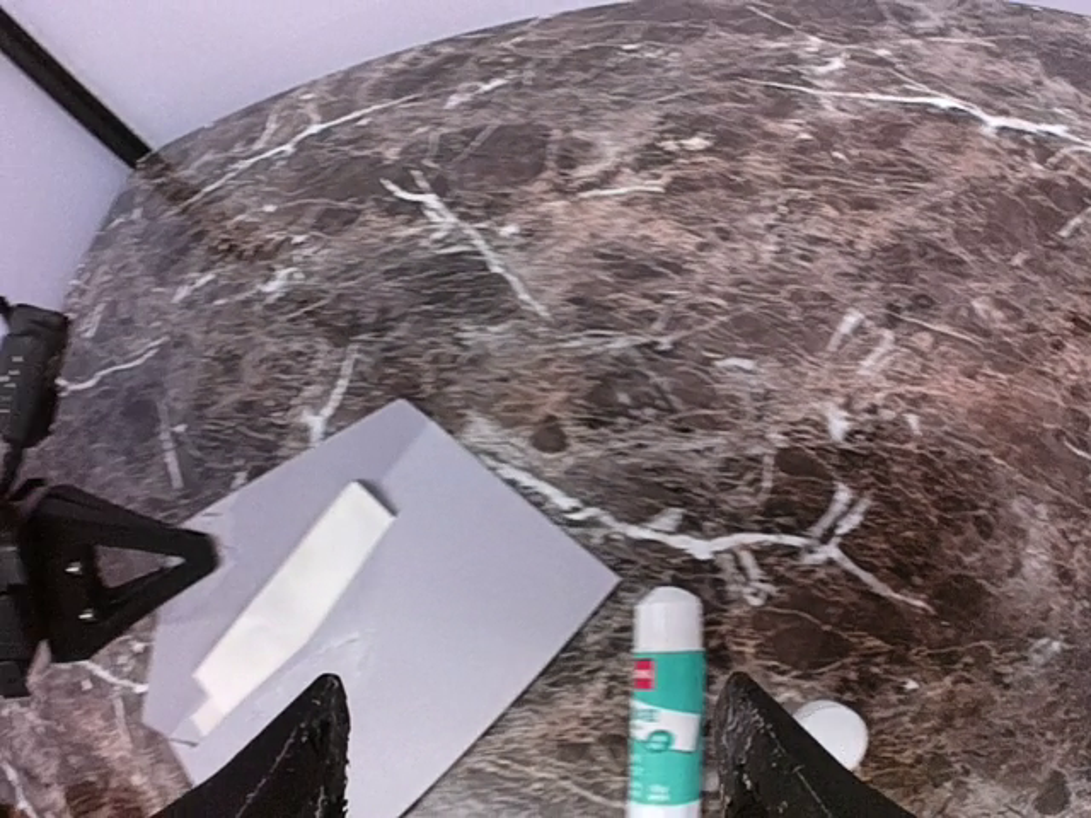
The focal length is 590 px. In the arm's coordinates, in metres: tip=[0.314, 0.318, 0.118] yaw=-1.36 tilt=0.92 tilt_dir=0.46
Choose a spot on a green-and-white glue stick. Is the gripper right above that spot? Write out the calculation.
Green-and-white glue stick: pixel (669, 646)
Going straight down, the gripper lands at: (629, 683)
Offset right in the image ≈ 0.017 m
Offset up in the image ≈ 0.012 m
Image right, in the arm's axes = (cos(yaw), sin(yaw)) = (cos(-1.36), sin(-1.36)) = (0.209, -0.978)
Image up, in the arm's axes = (-sin(yaw), cos(yaw)) = (0.978, 0.209)
Move = offset right · image right + offset up · image up = 0.017 · (0.209, -0.978) + 0.012 · (0.978, 0.209) = (0.015, -0.014) m
New position = tip + move = (0.314, 0.318) + (0.015, -0.014) = (0.329, 0.304) m
Length of the move = √(0.015² + (-0.014)²) = 0.021 m
Lined up (within 0.02 m)? 0.021 ≥ 0.02, so no
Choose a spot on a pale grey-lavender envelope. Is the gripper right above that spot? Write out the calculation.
Pale grey-lavender envelope: pixel (474, 588)
Going straight down, the gripper lands at: (629, 683)
Offset right in the image ≈ -0.059 m
Offset up in the image ≈ 0.037 m
Image right, in the arm's axes = (cos(yaw), sin(yaw)) = (cos(-1.36), sin(-1.36)) = (0.209, -0.978)
Image up, in the arm's axes = (-sin(yaw), cos(yaw)) = (0.978, 0.209)
Move = offset right · image right + offset up · image up = -0.059 · (0.209, -0.978) + 0.037 · (0.978, 0.209) = (0.024, 0.065) m
New position = tip + move = (0.314, 0.318) + (0.024, 0.065) = (0.338, 0.383) m
Length of the move = √(0.024² + 0.065²) = 0.069 m
Lined up (within 0.02 m)? 0.069 ≥ 0.02, so no
